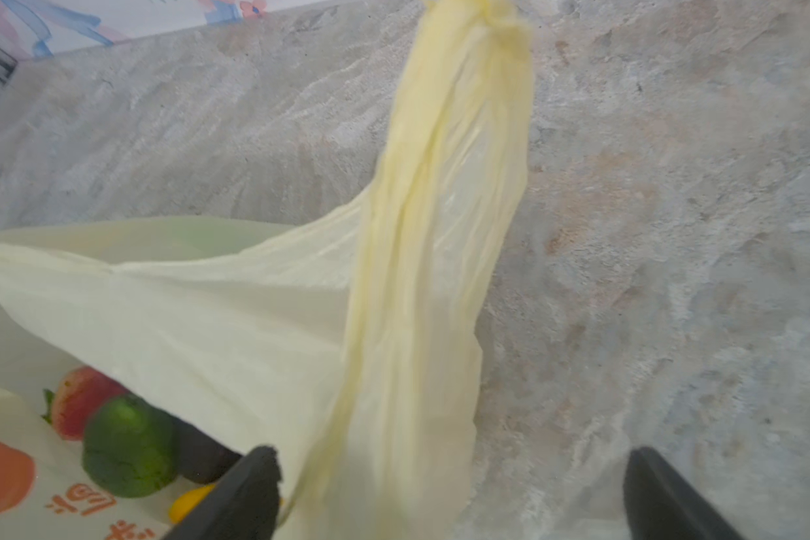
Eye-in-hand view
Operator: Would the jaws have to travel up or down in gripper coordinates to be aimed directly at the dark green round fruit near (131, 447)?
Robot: down
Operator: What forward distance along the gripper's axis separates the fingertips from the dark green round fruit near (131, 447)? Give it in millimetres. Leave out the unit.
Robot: 116
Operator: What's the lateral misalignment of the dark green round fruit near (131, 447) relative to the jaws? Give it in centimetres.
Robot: 20 left
